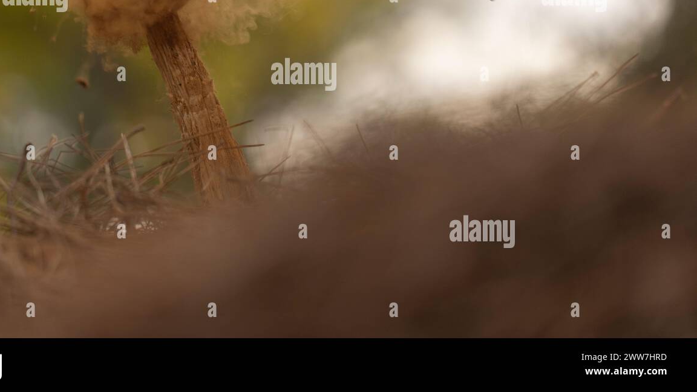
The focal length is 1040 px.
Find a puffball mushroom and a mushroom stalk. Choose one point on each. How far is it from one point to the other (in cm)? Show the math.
Puffball mushroom: at (149, 15), depth ≈ 68.3 cm
Mushroom stalk: at (199, 114), depth ≈ 69.7 cm
Offset across the image ≈ 7.2 cm
Depth offset = 69.7 - 68.3 = 1.4 cm
Total distance = √(offset across the image² + depth offset²) = √(7.2² + 1.4²) = 7.3 cm
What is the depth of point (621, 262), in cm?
48.4
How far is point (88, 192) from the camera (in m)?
0.616
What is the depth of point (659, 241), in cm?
48.2
